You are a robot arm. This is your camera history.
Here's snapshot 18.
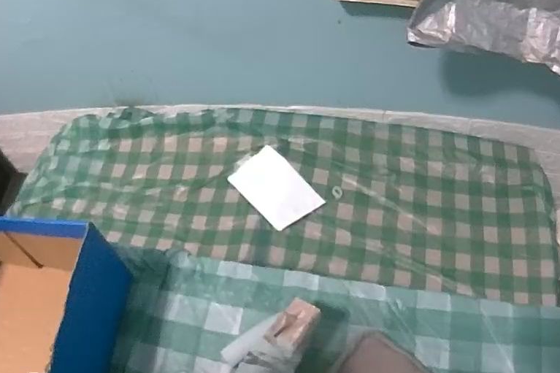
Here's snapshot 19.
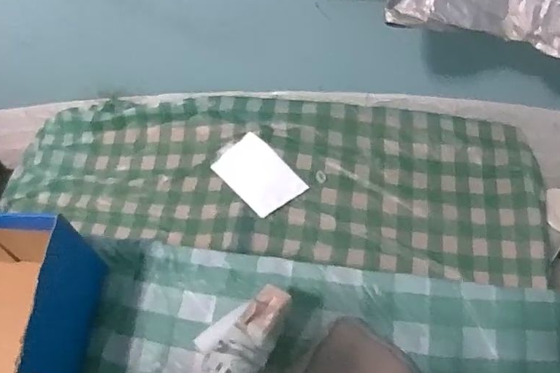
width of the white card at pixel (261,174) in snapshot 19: 0.118 metres
